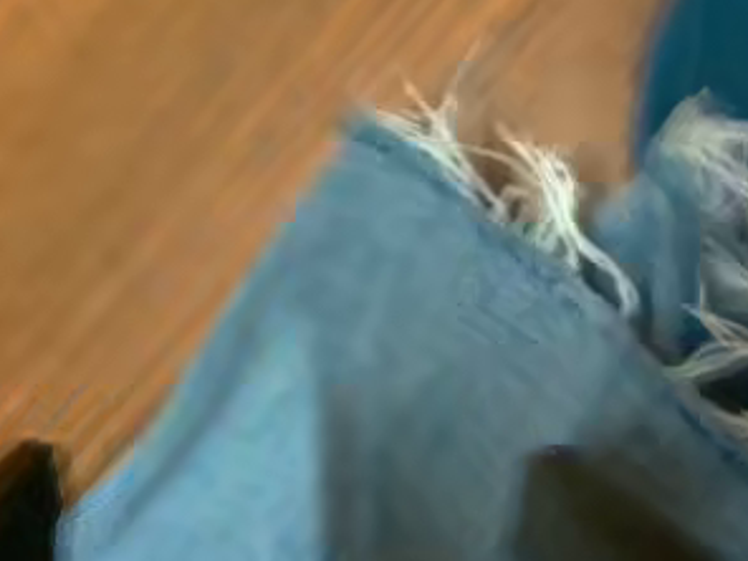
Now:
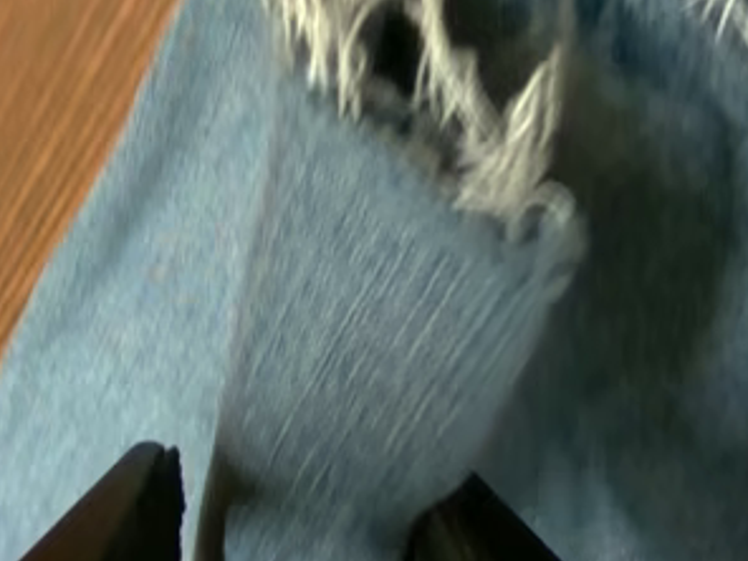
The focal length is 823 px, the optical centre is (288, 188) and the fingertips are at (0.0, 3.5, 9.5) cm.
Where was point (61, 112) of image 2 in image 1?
[48, 352]
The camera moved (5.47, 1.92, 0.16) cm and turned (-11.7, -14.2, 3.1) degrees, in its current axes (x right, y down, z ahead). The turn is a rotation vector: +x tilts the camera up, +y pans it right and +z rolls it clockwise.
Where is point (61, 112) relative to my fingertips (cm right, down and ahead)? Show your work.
Match in image 1: (48, 352)
Lens distortion: small
Without the rotation = (48, 352) rotated by (11.7, 14.2, -3.1) degrees = (266, 185)
Parallax in x = 266 - 61 = 205 px
Pixels from centre = 266 - 288 = -22 px
Depth = (focal length * move right - pixels from centre * move ahead) / parallax = (823 * 5.47 - (-22) * 0.16) / 205 = (4501.81 - (-3.52)) / 205 = 4505.33 / 205 = 22.0 cm
Right of the camera = (x - centre x) * depth / focal length = (61 - 288) * 22.0 / 823 = -6.1 cm
Down from the camera = (y - centre y) * depth / focal length = (112 - 188) * 22.0 / 823 = -2.0 cm
From the fingertips = (right, down, depth) - fingertips = (-6.1, -2.0, 22.0) - (0.0, 3.5, 9.5) = (-6.1, -5.5, 12.5) cm
Is that point where the fingertips would close? no
